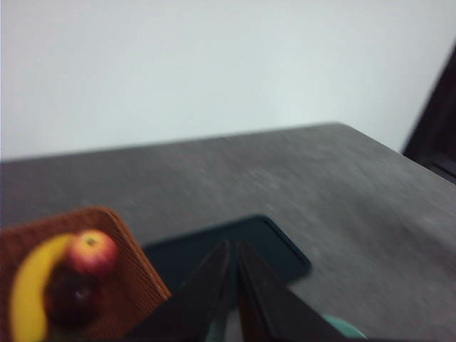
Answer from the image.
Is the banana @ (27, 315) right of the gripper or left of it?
left
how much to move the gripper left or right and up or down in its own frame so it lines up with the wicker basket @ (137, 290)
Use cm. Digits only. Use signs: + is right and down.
[-13.1, 23.3]
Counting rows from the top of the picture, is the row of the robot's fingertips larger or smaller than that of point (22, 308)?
smaller
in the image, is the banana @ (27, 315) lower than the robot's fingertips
yes
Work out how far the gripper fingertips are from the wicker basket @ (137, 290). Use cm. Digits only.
36.5
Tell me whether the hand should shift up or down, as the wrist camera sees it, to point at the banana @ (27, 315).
down
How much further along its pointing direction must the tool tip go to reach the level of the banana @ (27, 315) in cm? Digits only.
18.3
